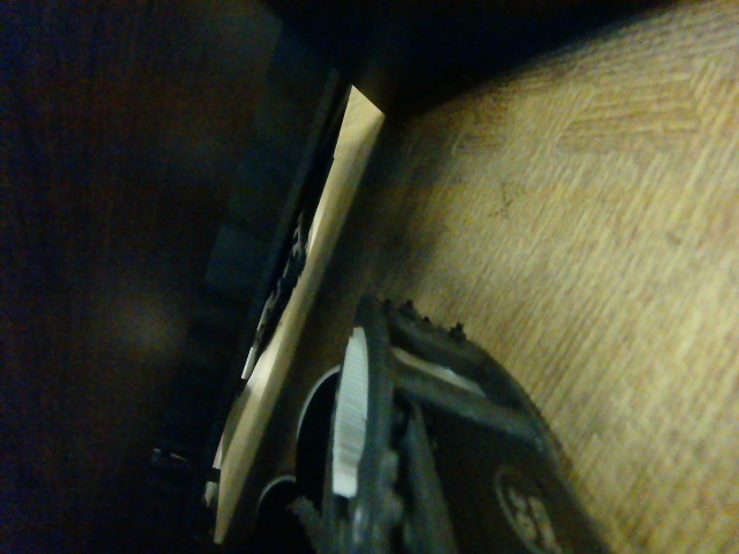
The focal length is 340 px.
depth of the spot at (x=520, y=384):
75 millimeters
the spot at (x=535, y=404) z-depth:
71 millimeters
measured distance the spot at (x=535, y=404) to the spot at (x=457, y=105):
124 millimeters
distance the spot at (x=403, y=199) to the spot at (x=368, y=142):
130 millimeters
front-most of the spot at (x=403, y=186), the spot at (x=394, y=286):
the spot at (x=394, y=286)
the spot at (x=403, y=186) / the spot at (x=520, y=384) distance:
122 millimeters
the spot at (x=457, y=105) observed depth:
153 millimeters
